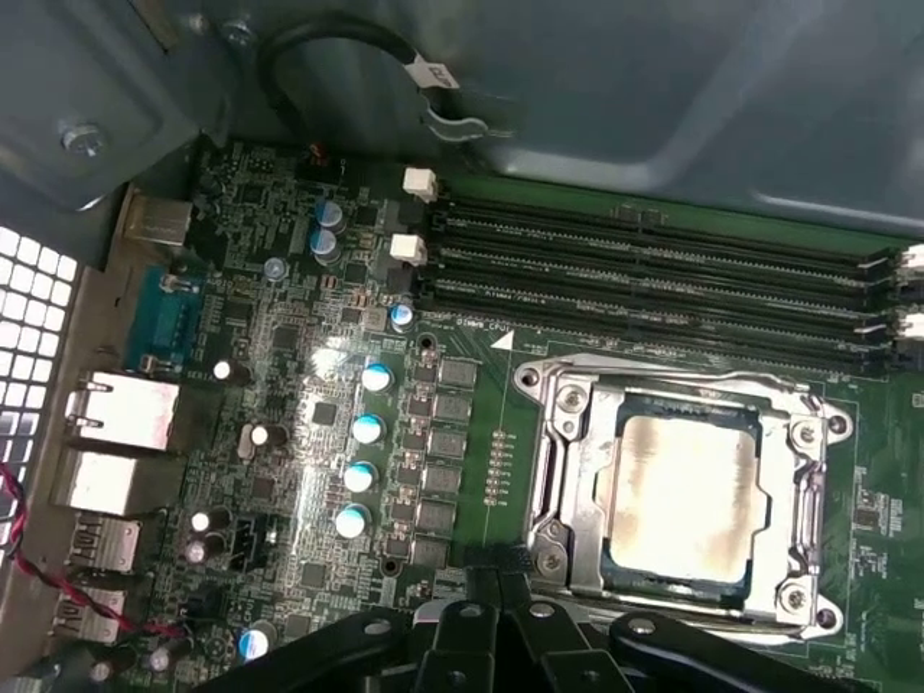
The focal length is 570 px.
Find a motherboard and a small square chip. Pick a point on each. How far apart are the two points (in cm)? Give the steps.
Motherboard: at (361, 468), depth ≈ 16.2 cm
Small square chip: at (448, 443), depth ≈ 16.6 cm
Gap in the image plane ≈ 2.5 cm
Depth gap = 16.6 − 16.2 = 0.4 cm
Distance = √(gap in the image plane² + depth gap²) = √(2.5² + 0.4²) = 2.5 cm
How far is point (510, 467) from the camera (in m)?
0.171
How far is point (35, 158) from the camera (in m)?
0.110
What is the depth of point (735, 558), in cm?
16.0
